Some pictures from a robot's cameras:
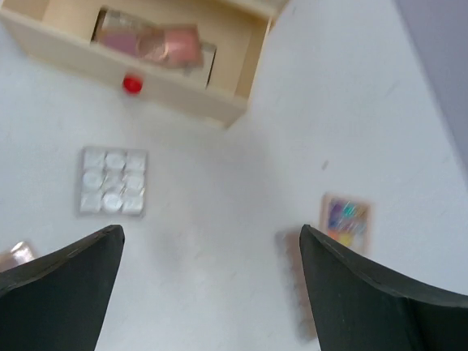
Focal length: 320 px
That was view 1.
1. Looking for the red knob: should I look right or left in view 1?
left
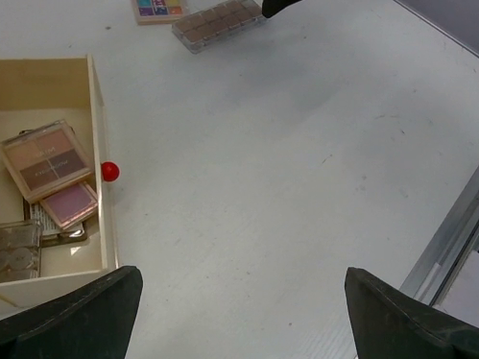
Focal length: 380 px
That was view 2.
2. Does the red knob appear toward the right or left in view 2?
left
